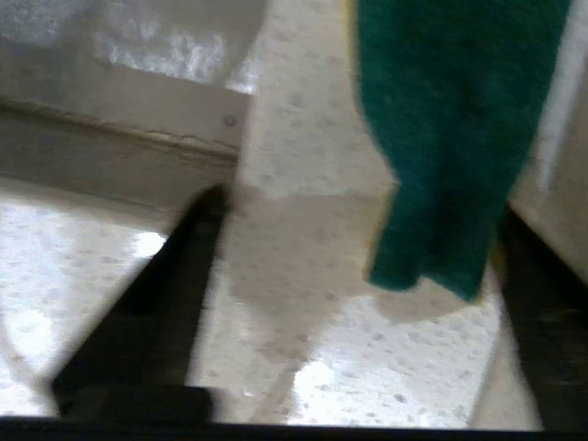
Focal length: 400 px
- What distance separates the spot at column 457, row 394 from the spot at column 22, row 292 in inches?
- approx. 6.3 inches
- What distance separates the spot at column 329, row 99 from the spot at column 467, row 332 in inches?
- approx. 3.8 inches
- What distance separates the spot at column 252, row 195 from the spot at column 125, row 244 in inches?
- approx. 1.8 inches
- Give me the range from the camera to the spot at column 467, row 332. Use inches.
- approx. 5.4 inches
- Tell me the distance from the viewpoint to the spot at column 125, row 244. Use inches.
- approx. 5.3 inches
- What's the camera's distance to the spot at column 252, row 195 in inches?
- approx. 5.4 inches
